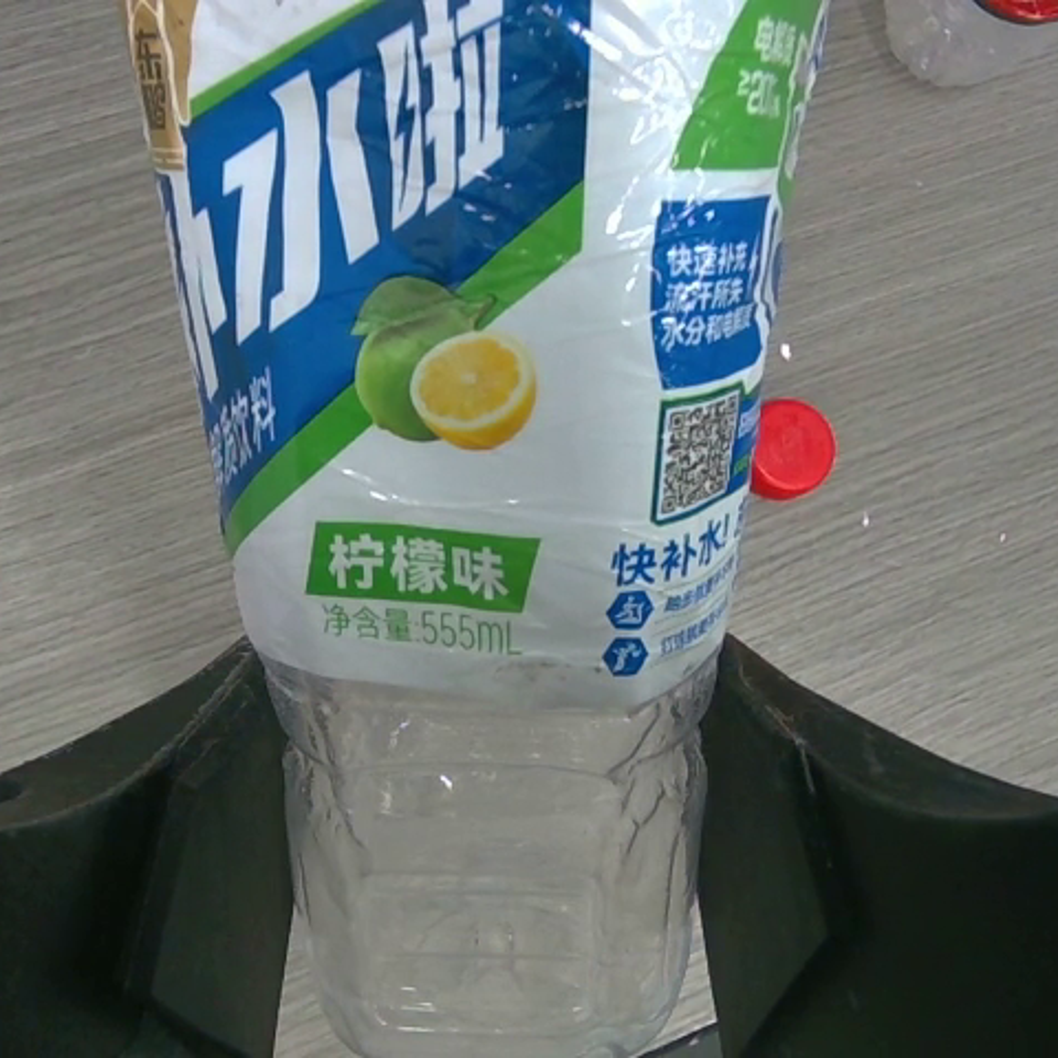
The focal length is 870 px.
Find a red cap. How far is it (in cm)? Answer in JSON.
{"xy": [792, 450], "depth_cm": 27.4}
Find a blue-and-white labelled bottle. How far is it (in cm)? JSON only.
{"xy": [470, 329], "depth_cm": 7.9}
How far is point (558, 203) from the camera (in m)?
0.07
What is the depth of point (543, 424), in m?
0.08
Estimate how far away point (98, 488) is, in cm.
25.6
